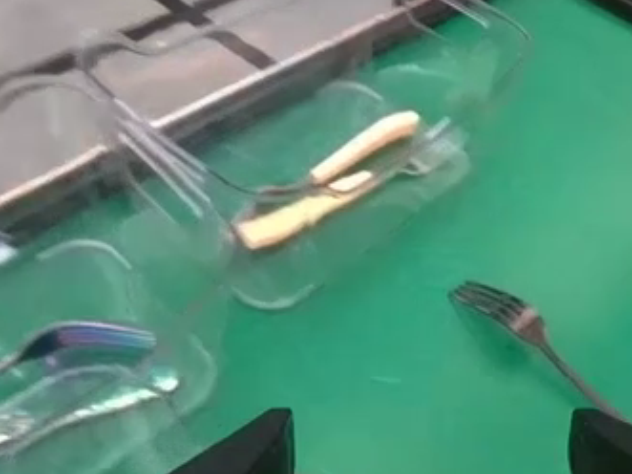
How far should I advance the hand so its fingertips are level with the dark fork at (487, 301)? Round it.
11 in.

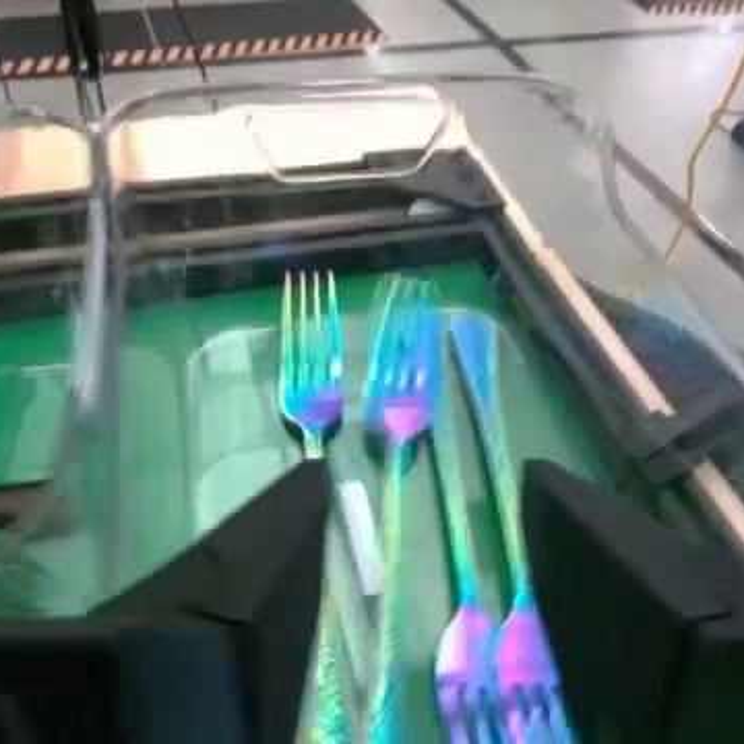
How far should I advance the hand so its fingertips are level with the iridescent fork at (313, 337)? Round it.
7 in.

